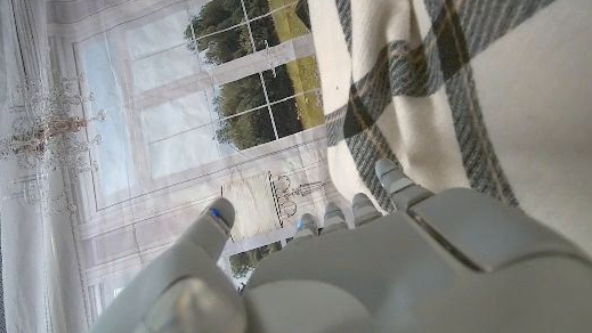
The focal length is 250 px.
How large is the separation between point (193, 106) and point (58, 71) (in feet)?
1.19

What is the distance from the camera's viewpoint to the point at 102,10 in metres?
0.63

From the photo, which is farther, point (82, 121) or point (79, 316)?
point (82, 121)

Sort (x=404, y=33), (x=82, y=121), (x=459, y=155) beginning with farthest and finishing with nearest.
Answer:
(x=82, y=121) > (x=404, y=33) > (x=459, y=155)

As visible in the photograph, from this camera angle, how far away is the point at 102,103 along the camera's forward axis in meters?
0.60

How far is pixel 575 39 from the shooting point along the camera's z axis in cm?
9.7

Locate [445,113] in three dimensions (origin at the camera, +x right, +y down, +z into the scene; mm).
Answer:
(108, -35, 185)

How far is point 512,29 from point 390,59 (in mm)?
100

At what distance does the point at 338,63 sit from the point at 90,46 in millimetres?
670

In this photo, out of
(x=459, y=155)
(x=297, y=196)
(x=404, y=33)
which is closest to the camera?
(x=459, y=155)

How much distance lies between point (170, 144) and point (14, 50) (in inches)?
18.95

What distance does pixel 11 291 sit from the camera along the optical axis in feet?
1.81

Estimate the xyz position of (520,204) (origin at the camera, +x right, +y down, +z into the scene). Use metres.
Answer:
(0.125, 0.020, 0.142)

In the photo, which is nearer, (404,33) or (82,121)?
(404,33)

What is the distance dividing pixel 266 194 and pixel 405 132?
1.175 feet

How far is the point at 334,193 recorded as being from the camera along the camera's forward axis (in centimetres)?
52.7

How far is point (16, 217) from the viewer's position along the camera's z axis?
1.885ft

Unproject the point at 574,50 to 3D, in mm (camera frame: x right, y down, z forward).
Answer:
(105, -40, 98)

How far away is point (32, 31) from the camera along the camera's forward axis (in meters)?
0.64

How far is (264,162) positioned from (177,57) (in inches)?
12.25

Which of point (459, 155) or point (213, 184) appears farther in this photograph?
point (213, 184)

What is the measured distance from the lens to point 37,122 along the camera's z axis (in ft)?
2.02

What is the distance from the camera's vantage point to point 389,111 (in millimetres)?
230
